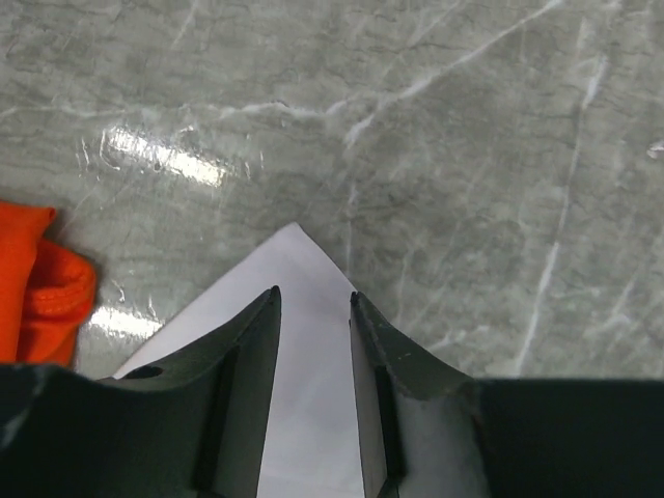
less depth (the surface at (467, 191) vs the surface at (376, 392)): the surface at (376, 392)
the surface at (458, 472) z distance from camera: 38mm
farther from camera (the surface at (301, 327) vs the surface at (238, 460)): the surface at (301, 327)
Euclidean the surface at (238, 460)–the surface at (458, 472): 65mm
